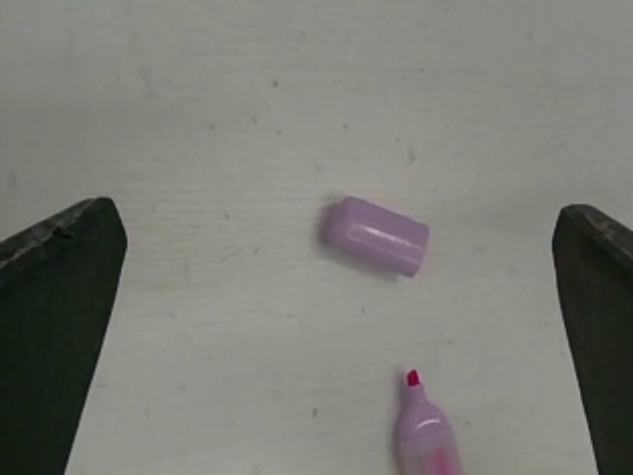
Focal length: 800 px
Input: width of the purple cap, in cm?
Output: 2.2 cm
Input: how far away is the purple cap located at [363, 229] from the pink highlighter located at [425, 437]
I need it in cm.
Output: 8.8 cm
Input: Longest visible extent of the purple cap, in cm?
Output: 4.2 cm
